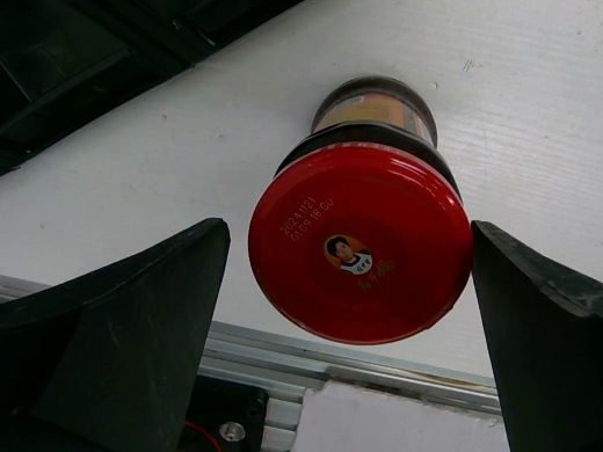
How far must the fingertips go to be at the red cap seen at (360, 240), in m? 0.021 m, roughly.
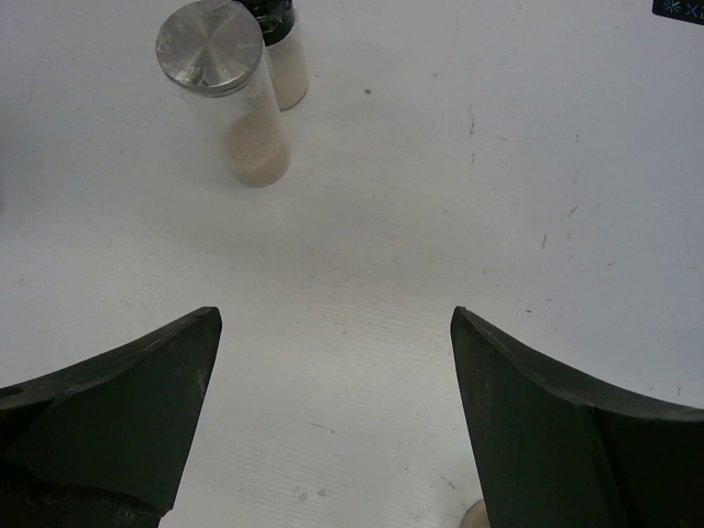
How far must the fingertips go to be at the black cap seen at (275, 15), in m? 0.288 m, roughly.
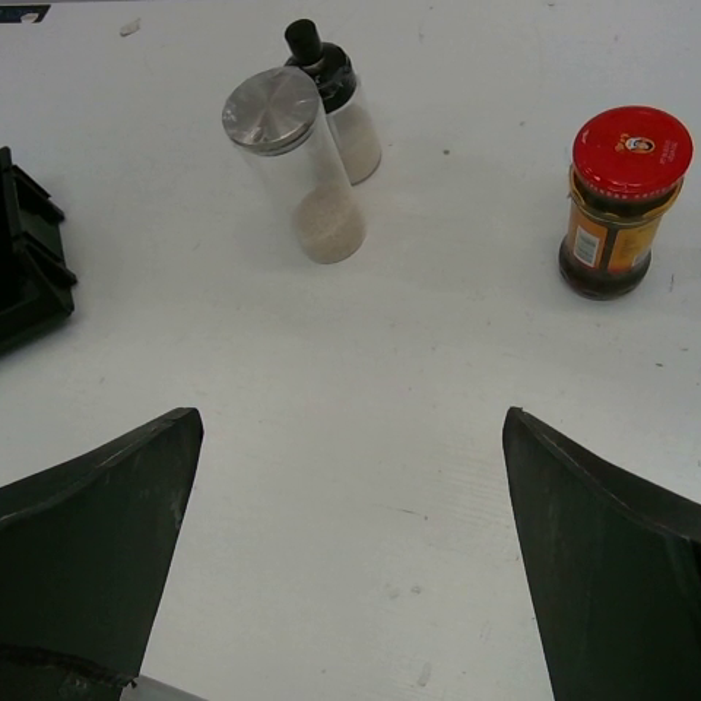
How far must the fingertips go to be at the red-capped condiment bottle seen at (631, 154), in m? 0.274 m, roughly.
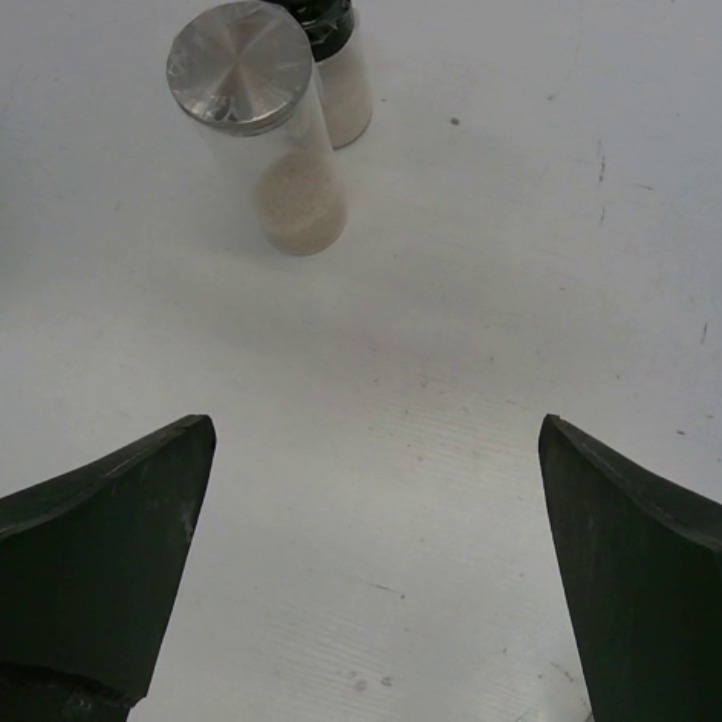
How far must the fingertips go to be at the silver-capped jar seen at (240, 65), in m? 0.212 m, roughly.
